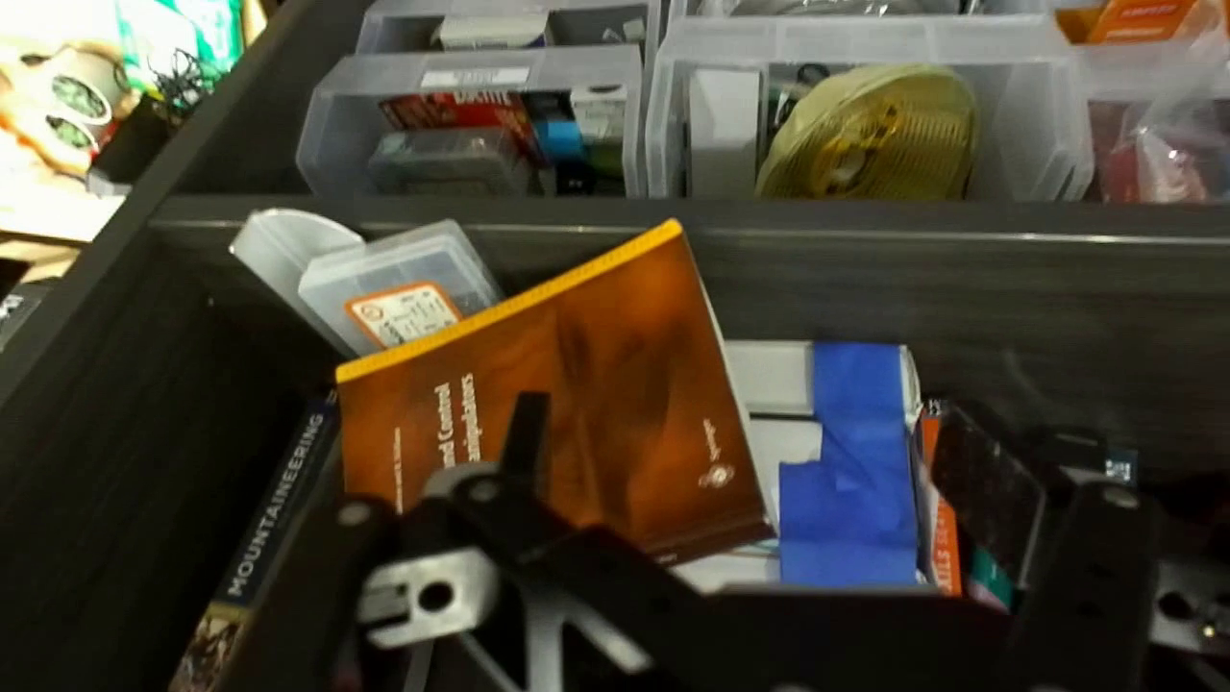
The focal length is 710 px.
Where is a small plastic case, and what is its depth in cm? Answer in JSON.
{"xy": [413, 279], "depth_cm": 38.7}
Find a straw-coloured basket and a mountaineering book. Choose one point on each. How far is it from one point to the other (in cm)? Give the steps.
Straw-coloured basket: pixel (912, 145), depth ≈ 55.2 cm
Mountaineering book: pixel (275, 509), depth ≈ 49.5 cm
Offset across the image ≈ 54.4 cm
Depth offset = 55.2 − 49.5 = 5.7 cm
Distance = √(offset across the image² + depth offset²) = √(54.4² + 5.7²) = 54.7 cm
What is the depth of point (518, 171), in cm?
58.1
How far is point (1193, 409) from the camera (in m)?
0.417
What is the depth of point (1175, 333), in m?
0.369
